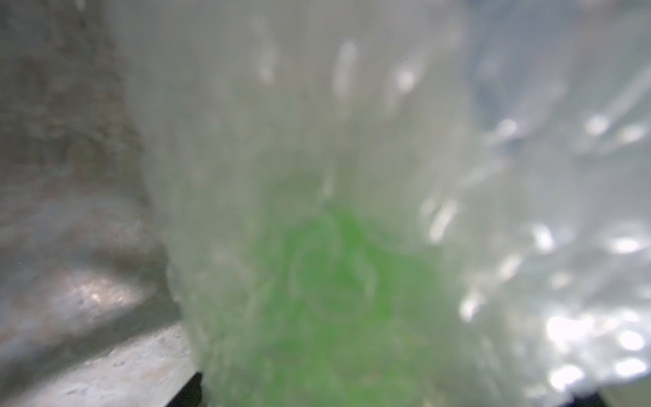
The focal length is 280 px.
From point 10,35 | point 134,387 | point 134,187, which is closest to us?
point 10,35

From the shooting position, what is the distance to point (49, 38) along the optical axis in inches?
2.05

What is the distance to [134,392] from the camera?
0.10 meters

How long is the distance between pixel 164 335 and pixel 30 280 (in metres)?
0.04

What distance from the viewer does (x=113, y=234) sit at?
0.237 ft

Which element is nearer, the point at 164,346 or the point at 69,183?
the point at 69,183

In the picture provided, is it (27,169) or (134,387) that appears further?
(134,387)

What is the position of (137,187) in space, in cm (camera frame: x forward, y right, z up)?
(7.2, -4.8, 0.4)

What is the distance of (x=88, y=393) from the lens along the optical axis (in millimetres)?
85

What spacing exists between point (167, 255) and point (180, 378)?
0.05m

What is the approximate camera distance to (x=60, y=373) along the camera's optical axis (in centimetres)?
7.8

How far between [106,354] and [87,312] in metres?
0.02

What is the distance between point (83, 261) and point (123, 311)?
0.064 feet

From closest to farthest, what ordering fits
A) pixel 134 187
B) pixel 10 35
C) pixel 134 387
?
pixel 10 35 → pixel 134 187 → pixel 134 387

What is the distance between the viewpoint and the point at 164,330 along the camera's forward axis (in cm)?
9.4

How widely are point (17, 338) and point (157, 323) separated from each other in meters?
0.03

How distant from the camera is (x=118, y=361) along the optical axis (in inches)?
3.44

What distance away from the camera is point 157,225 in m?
0.08

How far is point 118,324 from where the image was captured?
0.271 feet

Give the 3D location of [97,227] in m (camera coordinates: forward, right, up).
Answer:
(0.069, -0.056, -0.006)

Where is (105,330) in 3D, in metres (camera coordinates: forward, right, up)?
(0.081, -0.063, -0.034)

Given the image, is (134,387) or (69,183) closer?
(69,183)

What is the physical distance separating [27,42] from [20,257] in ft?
0.14
